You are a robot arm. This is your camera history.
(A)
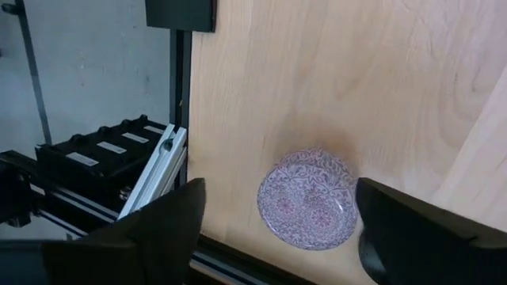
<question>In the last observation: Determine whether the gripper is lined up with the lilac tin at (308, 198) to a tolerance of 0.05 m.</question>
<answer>yes</answer>
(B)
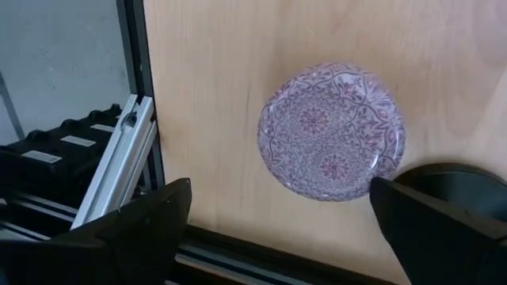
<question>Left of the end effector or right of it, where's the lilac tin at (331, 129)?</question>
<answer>right</answer>
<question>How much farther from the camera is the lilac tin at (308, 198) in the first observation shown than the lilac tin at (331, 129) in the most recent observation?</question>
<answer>0.045 m</answer>
